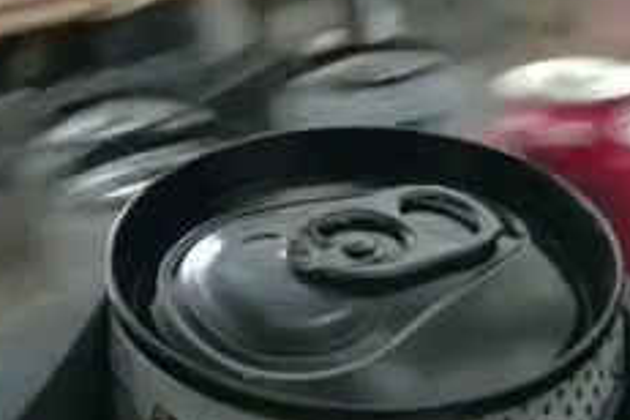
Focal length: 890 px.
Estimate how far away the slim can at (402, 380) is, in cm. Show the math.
Real size ≈ 5.0 cm
Endpoints: (113, 380), (623, 380)
Size in pixels = 623 − 113 = 510 px
Depth = focal length × real size ÷ size in pixels = 890 × 5.0 ÷ 510 = 8.7 cm
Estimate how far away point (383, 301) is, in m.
0.09
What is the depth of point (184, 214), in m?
0.11
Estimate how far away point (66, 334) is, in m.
0.08
